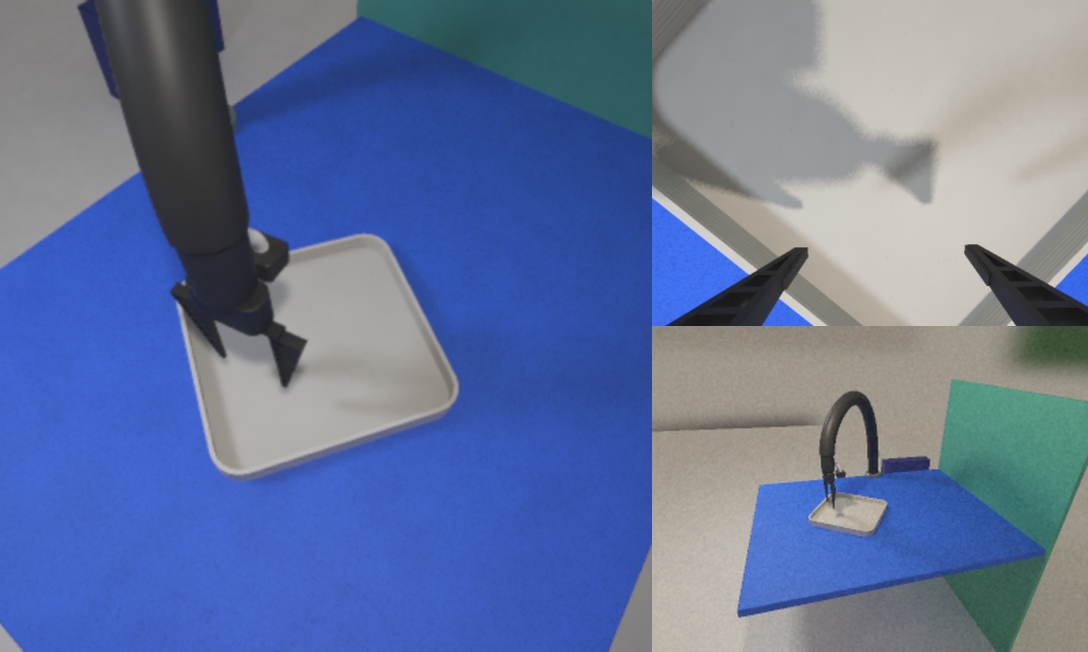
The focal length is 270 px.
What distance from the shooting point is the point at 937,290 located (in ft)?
0.580

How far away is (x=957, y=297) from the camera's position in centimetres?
17.7

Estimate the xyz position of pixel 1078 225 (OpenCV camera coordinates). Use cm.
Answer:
(13.3, 4.0, 16.3)

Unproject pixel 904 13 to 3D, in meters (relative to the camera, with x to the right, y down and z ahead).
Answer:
(0.022, -0.090, 0.163)

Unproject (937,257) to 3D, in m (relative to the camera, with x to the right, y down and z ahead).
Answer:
(0.045, 0.062, 0.175)

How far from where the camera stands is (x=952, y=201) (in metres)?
0.172

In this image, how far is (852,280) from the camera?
177mm

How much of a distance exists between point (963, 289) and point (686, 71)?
220 millimetres

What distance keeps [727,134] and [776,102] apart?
35mm

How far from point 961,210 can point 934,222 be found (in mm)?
19

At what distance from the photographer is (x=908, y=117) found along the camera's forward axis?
0.168 metres

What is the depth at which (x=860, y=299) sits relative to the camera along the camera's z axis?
0.178 m

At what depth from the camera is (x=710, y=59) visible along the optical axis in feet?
0.546

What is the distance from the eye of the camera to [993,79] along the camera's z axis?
6.53 inches

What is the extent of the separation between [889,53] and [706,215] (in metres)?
0.143

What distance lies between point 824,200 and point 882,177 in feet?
0.130

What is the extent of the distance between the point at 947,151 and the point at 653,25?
0.176 m

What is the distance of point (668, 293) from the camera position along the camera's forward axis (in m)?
0.181
